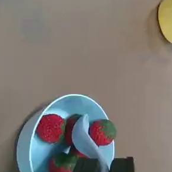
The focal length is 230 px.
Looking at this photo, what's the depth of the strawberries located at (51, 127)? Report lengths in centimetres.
Around 25.4 cm.
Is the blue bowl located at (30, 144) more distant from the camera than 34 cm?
No.
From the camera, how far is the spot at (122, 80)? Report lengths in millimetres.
Around 382 mm.
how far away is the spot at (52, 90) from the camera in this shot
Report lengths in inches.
Around 11.6 in.
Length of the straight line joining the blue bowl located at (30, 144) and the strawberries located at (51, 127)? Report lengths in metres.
Around 0.037 m.
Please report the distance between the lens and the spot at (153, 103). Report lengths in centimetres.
Around 43.3 cm.
